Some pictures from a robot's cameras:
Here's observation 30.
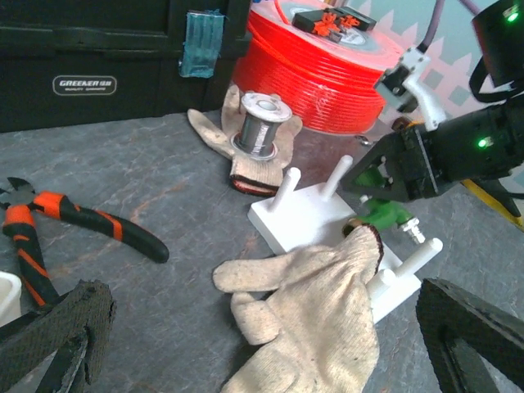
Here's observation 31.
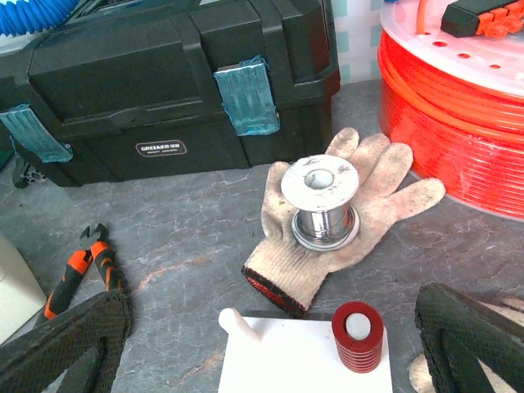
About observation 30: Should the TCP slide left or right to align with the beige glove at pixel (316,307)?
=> Right, that's it.
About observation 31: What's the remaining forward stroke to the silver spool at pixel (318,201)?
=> Roughly 15.2 centimetres.
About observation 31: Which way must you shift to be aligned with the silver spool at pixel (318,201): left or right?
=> Right!
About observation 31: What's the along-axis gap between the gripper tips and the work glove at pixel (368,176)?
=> About 23.5 centimetres.
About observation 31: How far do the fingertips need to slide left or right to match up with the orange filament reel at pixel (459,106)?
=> 14.5 centimetres right, roughly.
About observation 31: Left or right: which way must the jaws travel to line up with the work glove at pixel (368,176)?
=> That's right.
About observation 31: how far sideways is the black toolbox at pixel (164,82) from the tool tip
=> Best guess: 9.4 centimetres left.
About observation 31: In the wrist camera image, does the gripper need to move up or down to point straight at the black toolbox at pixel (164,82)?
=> Up, toward the black toolbox at pixel (164,82).
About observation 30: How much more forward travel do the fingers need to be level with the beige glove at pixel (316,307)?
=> I'd say 12.4 centimetres.
